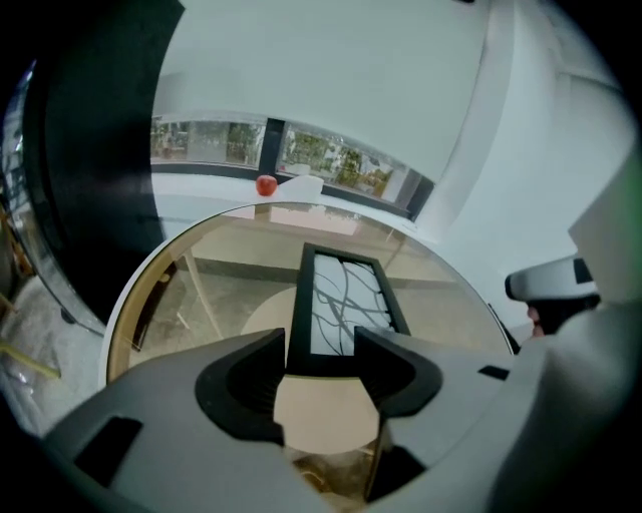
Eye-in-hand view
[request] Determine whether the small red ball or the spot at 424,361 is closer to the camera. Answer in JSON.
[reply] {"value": "spot at 424,361"}
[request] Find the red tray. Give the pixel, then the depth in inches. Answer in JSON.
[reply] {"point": null, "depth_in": null}
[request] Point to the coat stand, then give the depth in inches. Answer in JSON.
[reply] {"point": null, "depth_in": null}
